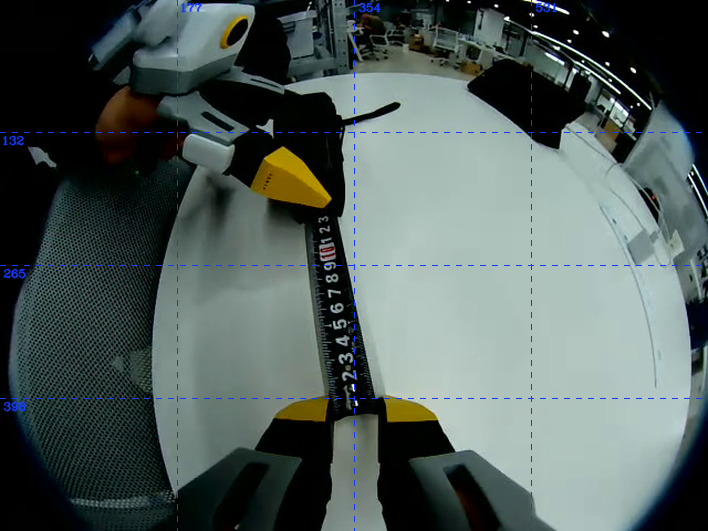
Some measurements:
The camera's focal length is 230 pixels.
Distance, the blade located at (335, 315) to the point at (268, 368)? 6.1 centimetres.
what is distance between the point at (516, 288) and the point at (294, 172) 17.7 centimetres.
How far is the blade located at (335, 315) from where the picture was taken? 12.2 centimetres.
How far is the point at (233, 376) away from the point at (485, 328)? 17.3 centimetres.
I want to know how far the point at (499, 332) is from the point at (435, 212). 10.7 centimetres.
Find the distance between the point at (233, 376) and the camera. 13.2 centimetres.
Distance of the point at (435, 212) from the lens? 18.0 centimetres.
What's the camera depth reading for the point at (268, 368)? 13.5 centimetres.
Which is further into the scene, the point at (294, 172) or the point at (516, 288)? The point at (516, 288).
